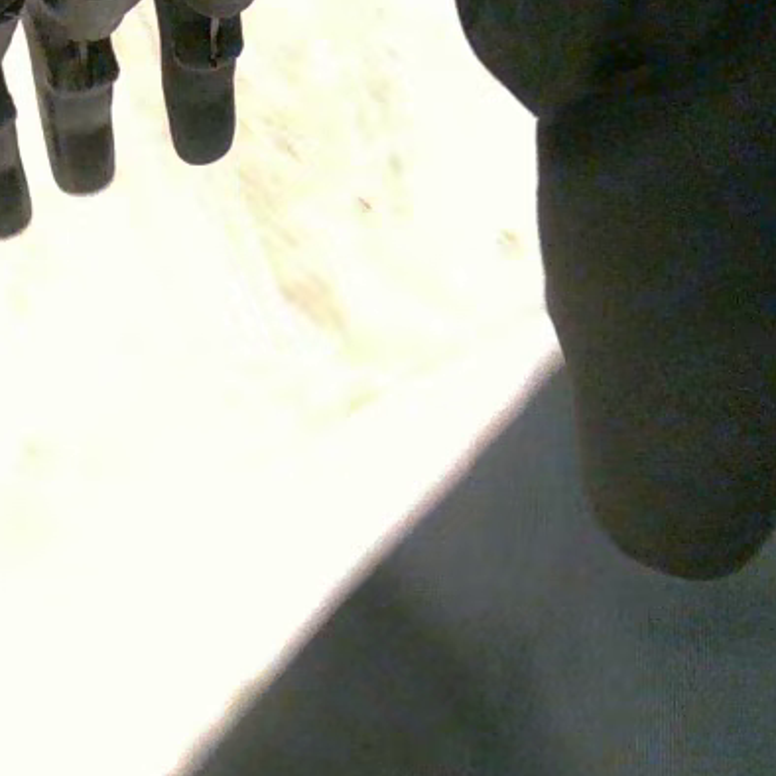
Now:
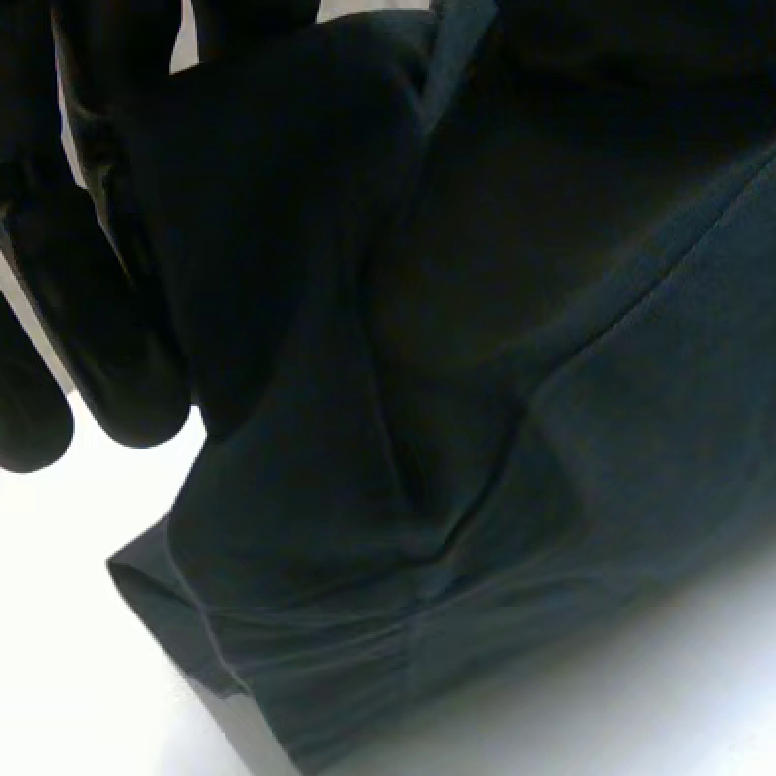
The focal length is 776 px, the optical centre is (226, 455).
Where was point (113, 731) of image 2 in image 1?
out of view
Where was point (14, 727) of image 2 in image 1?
out of view
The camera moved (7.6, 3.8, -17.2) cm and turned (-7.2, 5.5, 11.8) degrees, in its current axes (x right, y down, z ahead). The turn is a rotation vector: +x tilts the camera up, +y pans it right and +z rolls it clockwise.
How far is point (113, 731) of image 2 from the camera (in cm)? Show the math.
Same point in image 1: out of view, so can't triangulate
Estimated depth ≈ 35.6 cm
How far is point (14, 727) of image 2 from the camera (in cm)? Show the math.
Same point in image 1: out of view, so can't triangulate
Estimated depth ≈ 40.0 cm
